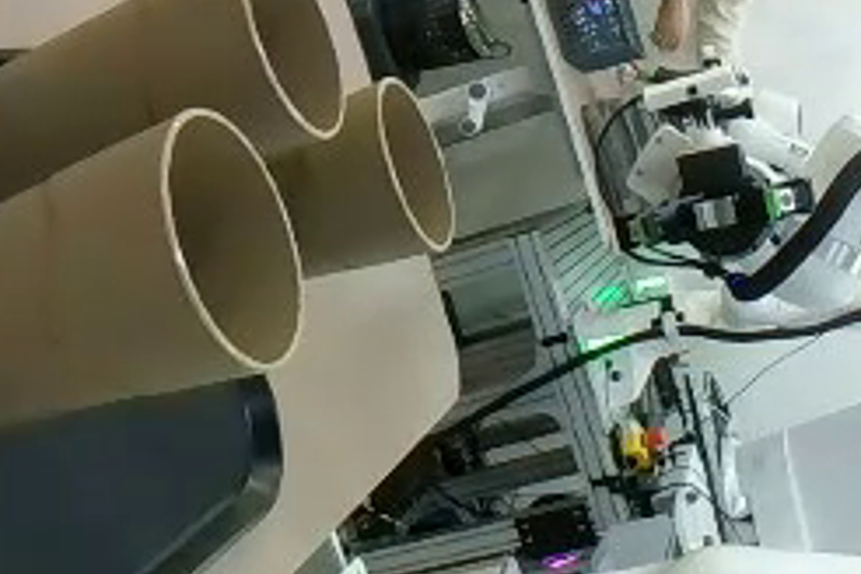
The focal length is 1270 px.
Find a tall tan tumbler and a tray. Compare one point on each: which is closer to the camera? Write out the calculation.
Tall tan tumbler: pixel (127, 278), depth ≈ 35.9 cm
Tray: pixel (12, 551), depth ≈ 49.0 cm
Depths: 35.9 < 49.0
Answer: tall tan tumbler
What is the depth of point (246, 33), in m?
0.445
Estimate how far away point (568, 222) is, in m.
2.711
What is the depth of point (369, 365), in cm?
92.1
